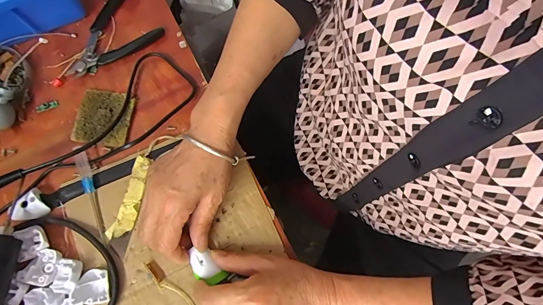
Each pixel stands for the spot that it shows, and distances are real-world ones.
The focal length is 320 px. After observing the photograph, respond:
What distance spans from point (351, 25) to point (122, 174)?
0.929ft

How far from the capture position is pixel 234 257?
0.306m

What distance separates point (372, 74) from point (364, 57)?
1.2cm

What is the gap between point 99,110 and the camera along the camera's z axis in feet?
1.194

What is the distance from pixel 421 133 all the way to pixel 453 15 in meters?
0.075

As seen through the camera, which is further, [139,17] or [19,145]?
[139,17]

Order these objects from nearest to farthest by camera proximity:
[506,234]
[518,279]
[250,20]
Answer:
1. [506,234]
2. [518,279]
3. [250,20]

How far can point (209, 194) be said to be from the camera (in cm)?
29.2

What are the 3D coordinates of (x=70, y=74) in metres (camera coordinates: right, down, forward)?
(-0.242, -0.093, 0.379)

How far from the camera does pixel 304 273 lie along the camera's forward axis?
0.285 meters

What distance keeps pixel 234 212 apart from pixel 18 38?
0.336 m

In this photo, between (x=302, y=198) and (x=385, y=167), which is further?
(x=302, y=198)

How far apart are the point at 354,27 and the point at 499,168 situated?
4.46 inches

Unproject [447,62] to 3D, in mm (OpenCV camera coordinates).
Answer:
(89, -46, 160)

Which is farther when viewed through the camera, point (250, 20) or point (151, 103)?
point (151, 103)

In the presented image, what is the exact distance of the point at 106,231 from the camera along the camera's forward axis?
32.6cm

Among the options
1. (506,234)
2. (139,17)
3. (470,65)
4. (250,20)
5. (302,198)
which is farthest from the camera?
(302,198)

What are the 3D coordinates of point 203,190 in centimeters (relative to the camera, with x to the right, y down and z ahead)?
(-6.2, 3.4, 28.5)

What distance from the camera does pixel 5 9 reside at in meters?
0.333

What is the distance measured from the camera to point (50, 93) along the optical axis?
375 mm

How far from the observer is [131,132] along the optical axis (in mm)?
360

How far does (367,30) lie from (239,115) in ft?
0.518

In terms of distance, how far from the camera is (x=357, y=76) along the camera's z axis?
0.723 ft
